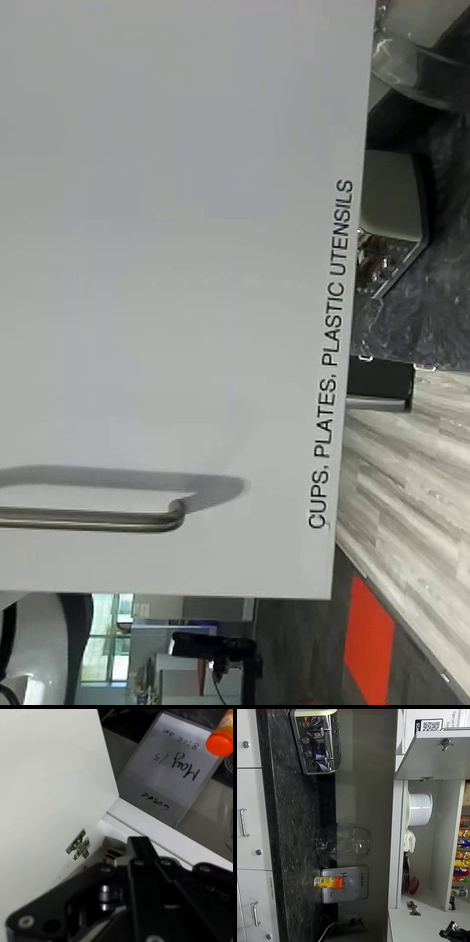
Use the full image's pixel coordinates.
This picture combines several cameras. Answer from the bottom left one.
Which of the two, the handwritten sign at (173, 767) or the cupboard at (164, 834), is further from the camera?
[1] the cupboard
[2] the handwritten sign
2
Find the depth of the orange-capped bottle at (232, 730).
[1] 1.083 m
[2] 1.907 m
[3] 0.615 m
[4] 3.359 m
3
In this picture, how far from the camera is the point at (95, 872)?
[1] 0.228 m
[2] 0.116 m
2
